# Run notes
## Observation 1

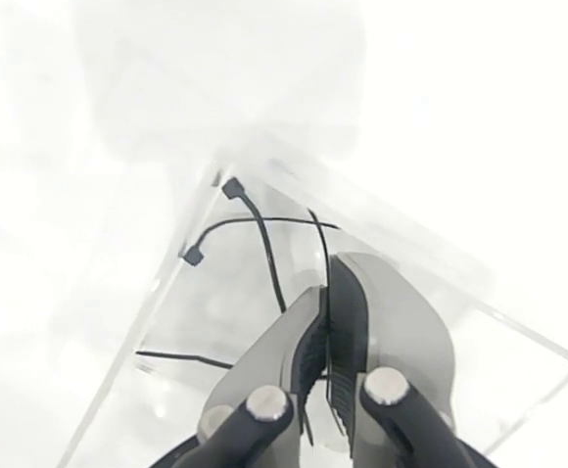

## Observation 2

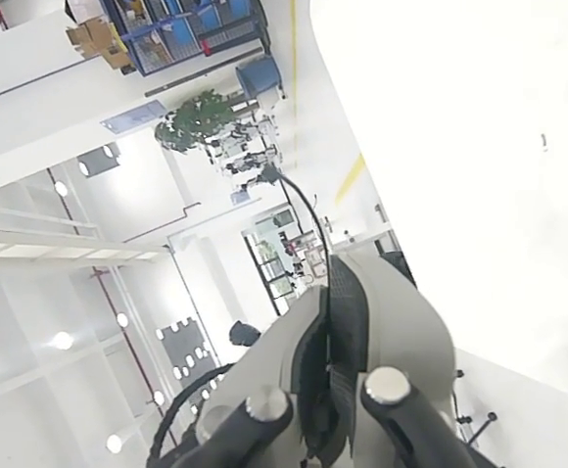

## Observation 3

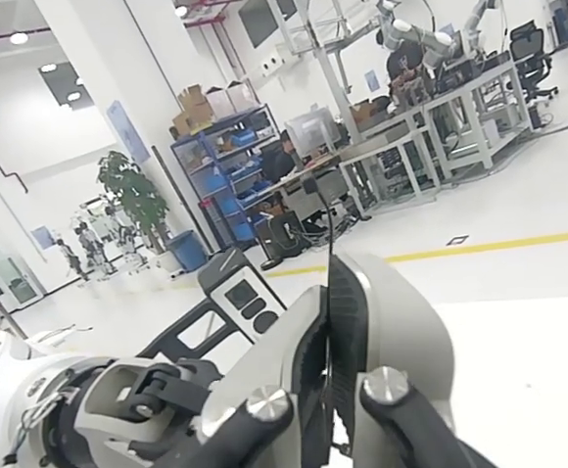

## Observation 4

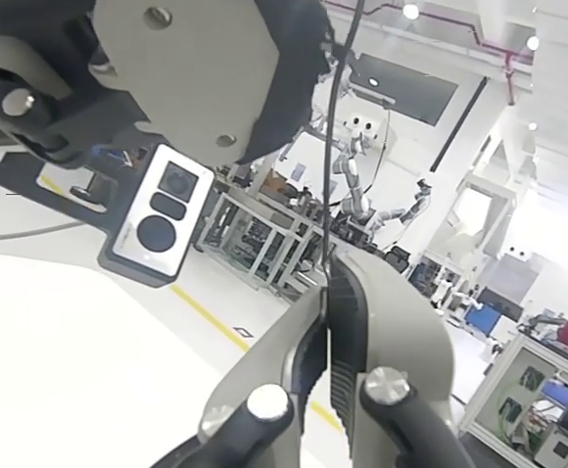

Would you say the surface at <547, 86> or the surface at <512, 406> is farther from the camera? The surface at <547, 86> is further.
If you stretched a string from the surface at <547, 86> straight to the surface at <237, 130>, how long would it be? Around 759.8cm.
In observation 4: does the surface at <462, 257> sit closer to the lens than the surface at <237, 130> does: No
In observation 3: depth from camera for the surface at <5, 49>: Somewhere near 736.0cm.
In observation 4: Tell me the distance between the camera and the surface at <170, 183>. Roughly 23.3cm from the viewpoint.
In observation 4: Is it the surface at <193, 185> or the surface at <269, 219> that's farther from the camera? The surface at <269, 219> lies farther out.
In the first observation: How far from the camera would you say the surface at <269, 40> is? The camera is 11.3cm from the surface at <269, 40>.
